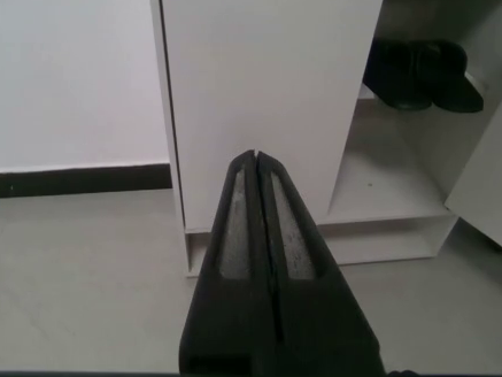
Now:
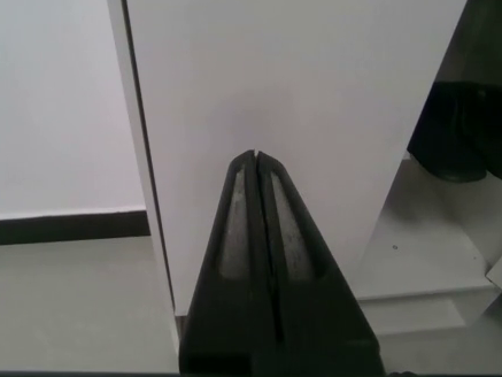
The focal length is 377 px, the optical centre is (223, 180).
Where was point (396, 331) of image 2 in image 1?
[368, 259]
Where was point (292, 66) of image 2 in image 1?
[277, 7]
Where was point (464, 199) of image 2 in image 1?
[428, 145]
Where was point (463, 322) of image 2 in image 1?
[429, 251]
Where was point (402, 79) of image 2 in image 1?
[356, 20]
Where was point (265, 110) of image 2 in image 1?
[259, 42]
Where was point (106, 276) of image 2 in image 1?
[125, 219]
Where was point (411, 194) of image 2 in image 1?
[386, 146]
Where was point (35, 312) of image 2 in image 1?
[66, 246]
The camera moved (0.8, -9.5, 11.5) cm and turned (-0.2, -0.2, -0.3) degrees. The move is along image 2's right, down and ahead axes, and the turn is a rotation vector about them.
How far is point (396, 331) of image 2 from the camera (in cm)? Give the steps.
Match in image 1: (368, 259)
Lens distortion: small
Corrected for the turn = (368, 259) rotated by (0.2, 0.2, 0.3) degrees = (369, 258)
Parallax in y = 258 − 331 = -73 px
Pixels from centre = 258 − 180 = 78 px
Depth = (focal length × move down − pixels from centre × move ahead) ÷ parallax = (377 × (-9.5) − 78 × 11.5) ÷ (-73) = (-3581.5 − 897) ÷ (-73) = -4478.5 ÷ (-73) = 61.3 cm
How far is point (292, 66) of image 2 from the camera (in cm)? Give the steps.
Match in image 1: (277, 7)
Lens distortion: small
Corrected for the turn = (277, 7) rotated by (0.2, 0.2, 0.3) degrees = (279, 6)
Parallax in y = 6 − 66 = -60 px
Pixels from centre = 6 − 180 = -174 px
Depth = (focal length × move down − pixels from centre × move ahead) ÷ parallax = (377 × (-9.5) − (-174) × 11.5) ÷ (-60) = (-3581.5 − (-2001)) ÷ (-60) = -1580.5 ÷ (-60) = 26.3 cm
